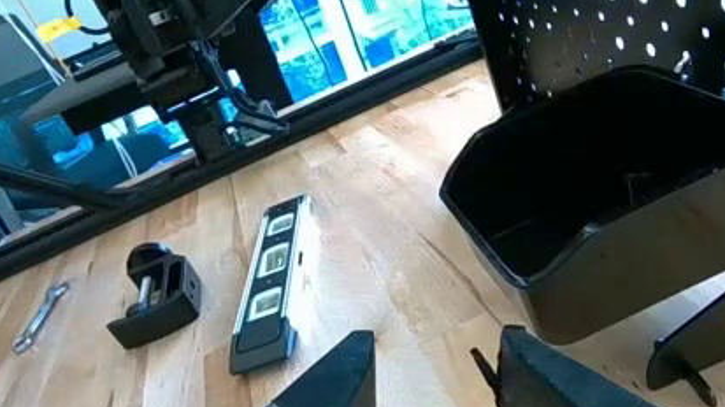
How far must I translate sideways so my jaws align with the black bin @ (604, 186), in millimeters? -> right 98
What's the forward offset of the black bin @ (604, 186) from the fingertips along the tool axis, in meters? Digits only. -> 0.182
